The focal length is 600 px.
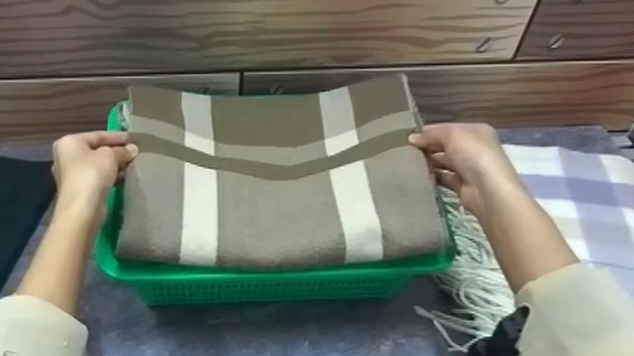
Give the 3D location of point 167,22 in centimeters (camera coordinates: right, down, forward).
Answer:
(-17.6, -18.3, 70.6)

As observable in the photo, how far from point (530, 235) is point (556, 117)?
523 mm

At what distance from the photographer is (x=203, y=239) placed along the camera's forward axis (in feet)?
1.71

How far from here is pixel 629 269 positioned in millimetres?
712

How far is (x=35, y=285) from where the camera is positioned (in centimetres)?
37.9

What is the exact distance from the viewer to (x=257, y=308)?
643 mm

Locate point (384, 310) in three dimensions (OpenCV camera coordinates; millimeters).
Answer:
(72, 145, 662)

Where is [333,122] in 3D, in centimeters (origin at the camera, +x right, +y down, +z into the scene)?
(1.5, -5.7, 63.5)

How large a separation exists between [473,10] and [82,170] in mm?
524

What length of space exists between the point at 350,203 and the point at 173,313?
0.741 feet

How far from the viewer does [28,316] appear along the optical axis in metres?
0.35

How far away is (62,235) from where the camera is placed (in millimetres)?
411

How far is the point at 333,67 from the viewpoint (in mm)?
797

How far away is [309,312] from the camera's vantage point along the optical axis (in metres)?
0.65

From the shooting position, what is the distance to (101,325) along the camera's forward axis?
1.946ft
